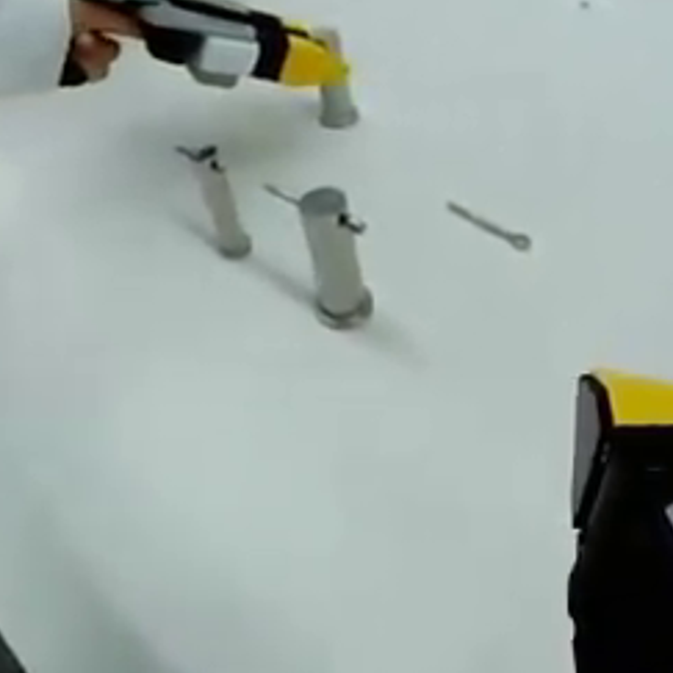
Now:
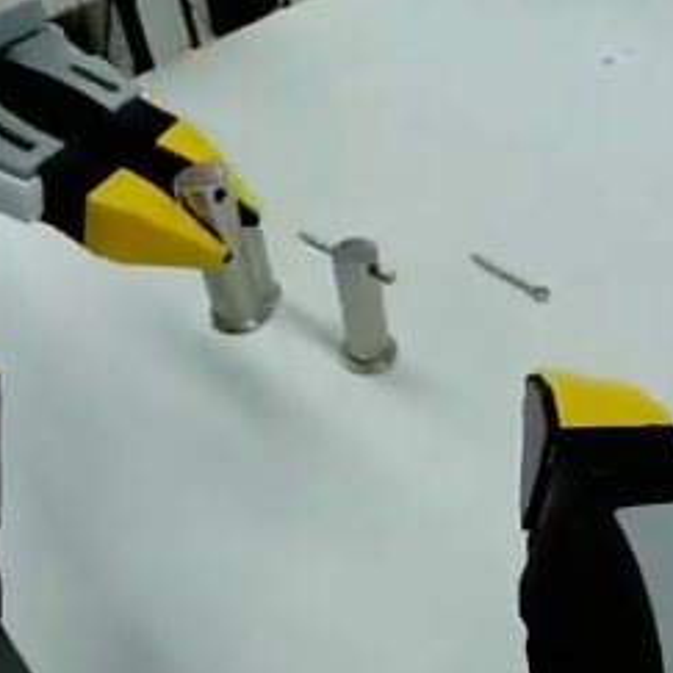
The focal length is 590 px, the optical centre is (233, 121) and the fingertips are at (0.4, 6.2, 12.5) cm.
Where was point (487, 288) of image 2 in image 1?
[465, 237]
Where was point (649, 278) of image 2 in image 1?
[636, 226]
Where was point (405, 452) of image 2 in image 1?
[384, 410]
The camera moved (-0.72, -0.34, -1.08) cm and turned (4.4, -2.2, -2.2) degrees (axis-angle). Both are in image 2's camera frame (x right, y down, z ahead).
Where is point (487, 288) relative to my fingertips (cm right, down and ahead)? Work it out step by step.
In image 1: (465, 237)
Lens distortion: too large to triangulate
Depth ≈ 27.1 cm
Right of the camera ≈ 12.8 cm
Down from the camera ≈ 8.5 cm
From the fingertips = (right, down, depth) - fingertips = (12.8, 8.5, 27.1) - (0.4, 6.2, 12.5) = (12.4, 2.3, 14.6) cm
Between the fingers? no
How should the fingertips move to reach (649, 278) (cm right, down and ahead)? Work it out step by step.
In image 1: (636, 226)
Lens distortion: too large to triangulate
Depth ≈ 23.7 cm
Right of the camera ≈ 21.1 cm
Down from the camera ≈ 8.0 cm
From the fingertips = (right, down, depth) - fingertips = (21.1, 8.0, 23.7) - (0.4, 6.2, 12.5) = (20.7, 1.8, 11.2) cm
Between the fingers? no
